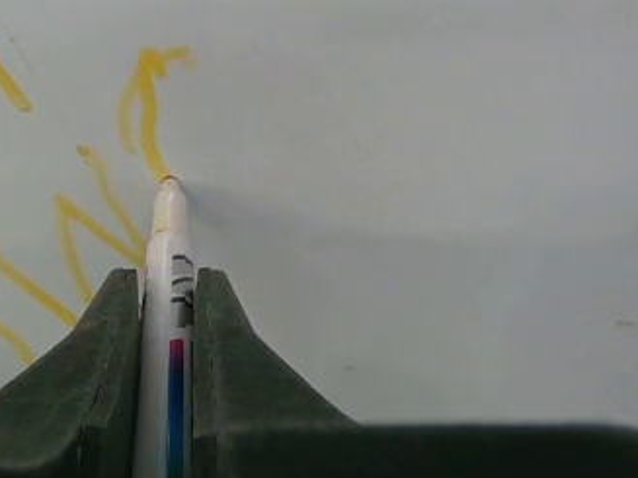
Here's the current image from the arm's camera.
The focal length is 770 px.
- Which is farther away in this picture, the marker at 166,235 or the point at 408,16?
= point at 408,16
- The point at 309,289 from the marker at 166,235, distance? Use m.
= 0.063
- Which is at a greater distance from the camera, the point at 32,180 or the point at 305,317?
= point at 305,317
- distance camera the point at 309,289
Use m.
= 0.218
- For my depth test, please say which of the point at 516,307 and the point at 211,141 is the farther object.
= point at 516,307
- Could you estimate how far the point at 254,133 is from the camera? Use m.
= 0.199
